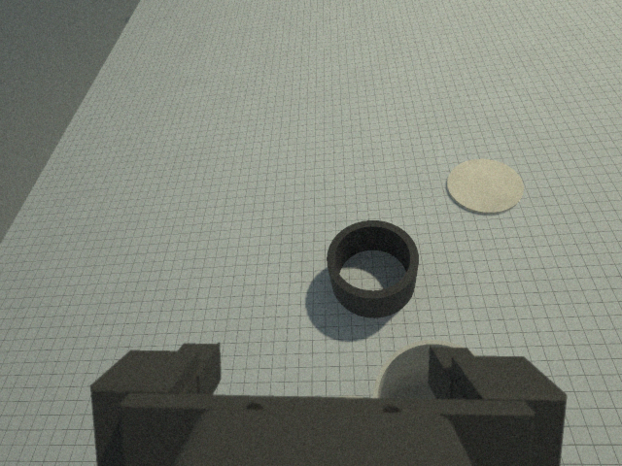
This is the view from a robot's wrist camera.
(1) how far the surface at (600, 106) from the surface at (96, 287)
I need it in metres. Answer in a sentence.
Solution: As the crow flies, the surface at (600, 106) to the surface at (96, 287) is 0.709 m.
(2) Compared with the surface at (61, 178), is the surface at (471, 152) closer to the camera? Yes or no?
Solution: yes
(3) Camera distance of the surface at (600, 106) in metres? Answer in a sentence.
Solution: From where the picture was taken, the surface at (600, 106) is about 0.527 m away.
(4) How much further from the camera does the surface at (377, 89) appear to be than the coaster at pixel (485, 186) in metres? Answer in a sentence.
Solution: The depth gap between the coaster at pixel (485, 186) and the farther surface at (377, 89) is 0.148 m.
(5) How far is the surface at (96, 287) from where the picture was taken in metres? Answer in a sentence.
Solution: The surface at (96, 287) lies at roughly 0.479 m from the camera.
(6) From this vantage point, how far off is the surface at (614, 444) in metres? Answer in a sentence.
Solution: The distance between the lens and the surface at (614, 444) is 0.312 m.
(7) What's the distance to the surface at (268, 257) from the camera position in metres? Answer in a sentence.
Solution: The depth of the surface at (268, 257) is 0.466 m.
